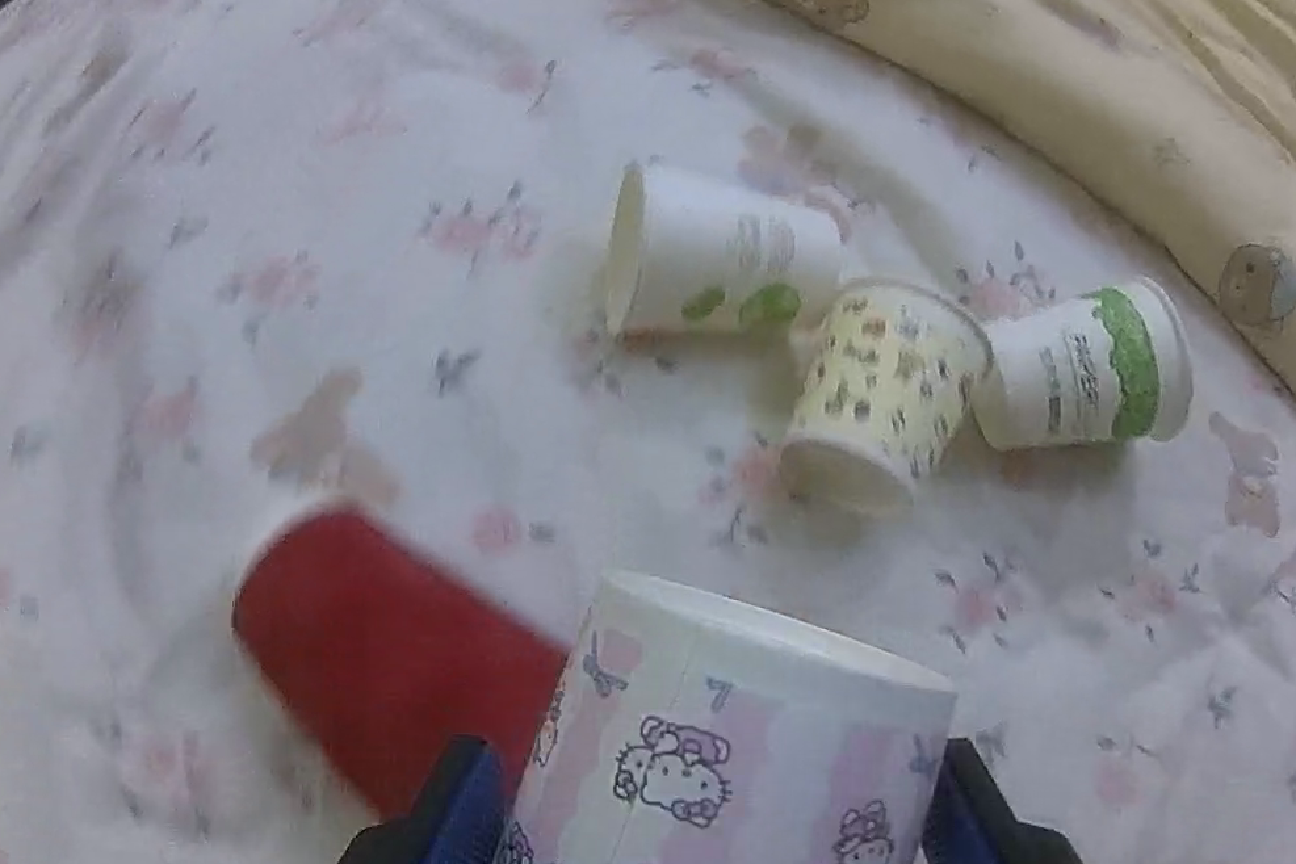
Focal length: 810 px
Using the usual image convention with the origin at the top-left corner, which has a greater row index: the pink kitty-print cup at pixel column 705, row 855 or the yellow cartoon cup at pixel column 896, row 369?
=> The pink kitty-print cup
Compared with the spot now at the image centre, does the yellow cartoon cup at pixel column 896, row 369 slip out of the picture later or earlier when the camera turns right?
=> Later
